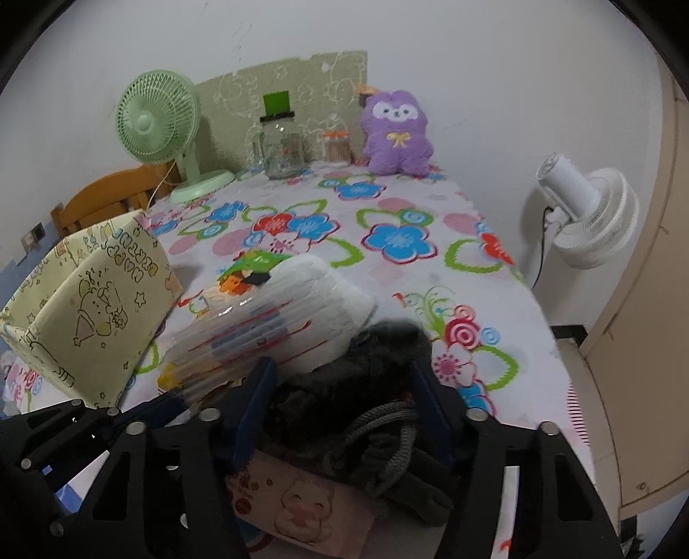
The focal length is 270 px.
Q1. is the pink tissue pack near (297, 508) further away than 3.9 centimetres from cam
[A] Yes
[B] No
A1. [A]

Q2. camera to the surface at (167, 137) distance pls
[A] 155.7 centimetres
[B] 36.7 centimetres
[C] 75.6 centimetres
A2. [B]

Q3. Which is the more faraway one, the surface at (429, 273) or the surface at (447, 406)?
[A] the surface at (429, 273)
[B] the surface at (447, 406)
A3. [A]

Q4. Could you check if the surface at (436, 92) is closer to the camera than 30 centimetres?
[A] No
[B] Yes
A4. [A]

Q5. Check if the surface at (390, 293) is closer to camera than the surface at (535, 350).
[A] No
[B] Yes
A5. [A]

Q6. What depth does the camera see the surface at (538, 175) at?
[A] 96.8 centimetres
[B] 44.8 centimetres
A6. [B]

